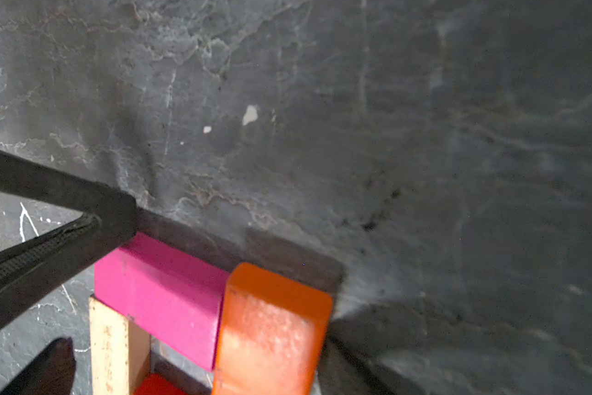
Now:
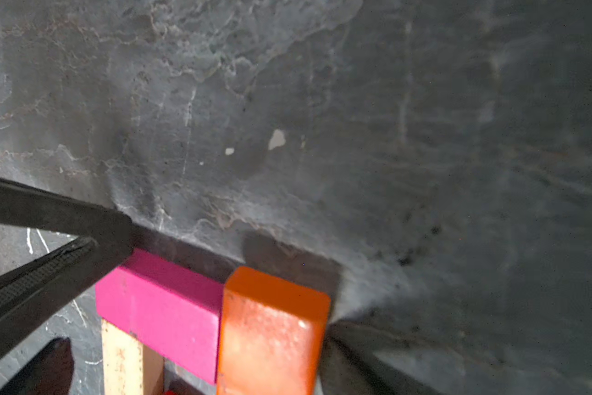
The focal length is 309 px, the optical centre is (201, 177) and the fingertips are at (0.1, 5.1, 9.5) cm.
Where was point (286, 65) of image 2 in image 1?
[257, 44]
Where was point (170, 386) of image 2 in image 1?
[155, 366]
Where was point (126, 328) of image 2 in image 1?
[122, 310]
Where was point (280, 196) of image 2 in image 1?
[254, 170]
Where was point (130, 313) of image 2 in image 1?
[129, 295]
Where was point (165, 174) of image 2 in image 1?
[148, 156]
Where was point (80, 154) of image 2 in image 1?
[70, 141]
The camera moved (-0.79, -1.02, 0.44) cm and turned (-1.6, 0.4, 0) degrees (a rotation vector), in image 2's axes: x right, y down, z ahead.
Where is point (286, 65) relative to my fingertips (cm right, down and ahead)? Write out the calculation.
Match in image 1: (257, 44)
Lens distortion: small
With the camera's turn undone = (257, 44) rotated by (1.6, -0.4, 0) degrees = (255, 34)
Shift in x = 255 − 286 = -31 px
Pixels from centre = 255 − 201 = 54 px
Depth = (focal length × move right − pixels from centre × move ahead) / shift = (309 × (-0.79) − 54 × 0.44) / (-31) = (-244.11 − 23.76) / (-31) = -267.87 / (-31) = 8.6 cm
Right of the camera ≈ 2.4 cm
Down from the camera ≈ -2.9 cm
Offset = (right, down, depth) − fingertips = (2.4, -2.9, 8.6) − (0.1, 5.1, 9.5) = (2.3, -8.0, -0.9) cm
Between the fingers? no
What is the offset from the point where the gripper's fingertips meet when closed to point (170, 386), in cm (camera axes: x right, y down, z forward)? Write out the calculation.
Match in image 1: (155, 366)
Lens distortion: small, but non-square pixels can throw off triangulation
Estimated depth ≈ 13.8 cm
Right of the camera ≈ -1.4 cm
Down from the camera ≈ 8.7 cm
Offset = (right, down, depth) − fingertips = (-1.4, 8.7, 13.8) − (0.1, 5.1, 9.5) = (-1.5, 3.6, 4.3) cm
Between the fingers? no
